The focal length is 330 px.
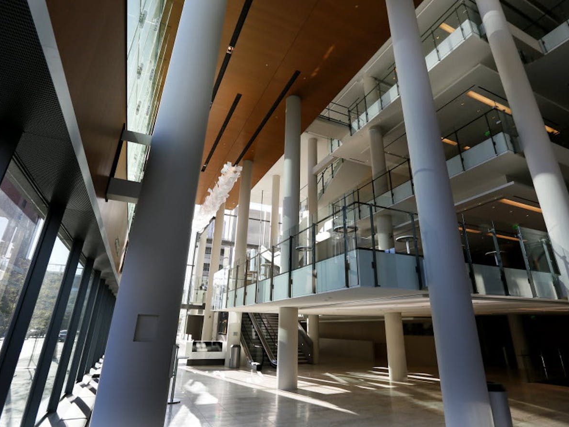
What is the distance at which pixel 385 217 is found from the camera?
21.3 feet

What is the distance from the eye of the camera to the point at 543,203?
7.00 meters

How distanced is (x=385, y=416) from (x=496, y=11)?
34.0ft

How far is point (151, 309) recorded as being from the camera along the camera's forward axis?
2.73 metres

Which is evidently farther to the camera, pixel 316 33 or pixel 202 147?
pixel 316 33

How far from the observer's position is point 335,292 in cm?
606

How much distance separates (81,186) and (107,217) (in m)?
1.92

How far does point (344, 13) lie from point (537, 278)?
8.29 metres

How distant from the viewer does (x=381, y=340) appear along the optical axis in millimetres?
17829

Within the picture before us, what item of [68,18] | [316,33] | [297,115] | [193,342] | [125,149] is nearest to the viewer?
[68,18]

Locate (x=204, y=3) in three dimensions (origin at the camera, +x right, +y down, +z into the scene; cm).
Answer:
(-94, -249, 392)

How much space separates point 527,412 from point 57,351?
8931 mm

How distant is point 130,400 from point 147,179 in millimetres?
1818

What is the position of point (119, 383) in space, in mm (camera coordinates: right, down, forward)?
(-1228, 1270, 2506)

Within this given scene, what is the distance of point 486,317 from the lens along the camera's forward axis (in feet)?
51.2

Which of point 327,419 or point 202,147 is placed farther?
point 327,419

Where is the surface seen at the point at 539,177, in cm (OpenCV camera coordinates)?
(579, -81, 707)

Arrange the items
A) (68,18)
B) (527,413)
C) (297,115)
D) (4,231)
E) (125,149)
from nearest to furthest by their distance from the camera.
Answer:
(68,18) → (4,231) → (125,149) → (527,413) → (297,115)

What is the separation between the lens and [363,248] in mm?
5524

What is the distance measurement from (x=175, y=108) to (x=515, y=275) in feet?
25.4

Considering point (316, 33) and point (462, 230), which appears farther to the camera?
point (316, 33)

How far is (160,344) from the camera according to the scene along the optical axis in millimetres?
2680

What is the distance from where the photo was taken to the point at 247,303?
9.91m
